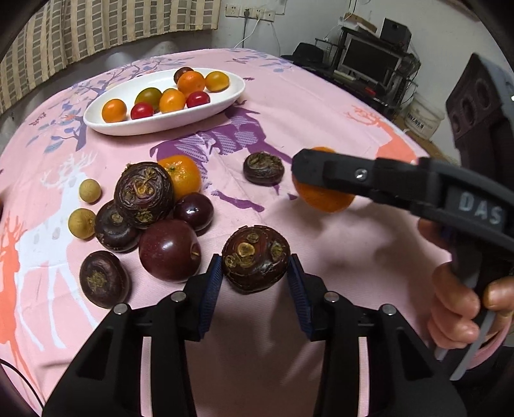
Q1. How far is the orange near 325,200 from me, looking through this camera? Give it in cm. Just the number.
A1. 10.6

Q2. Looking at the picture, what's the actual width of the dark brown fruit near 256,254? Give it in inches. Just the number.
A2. 1.6

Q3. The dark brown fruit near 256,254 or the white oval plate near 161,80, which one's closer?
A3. dark brown fruit

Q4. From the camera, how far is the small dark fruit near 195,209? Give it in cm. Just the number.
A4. 12.7

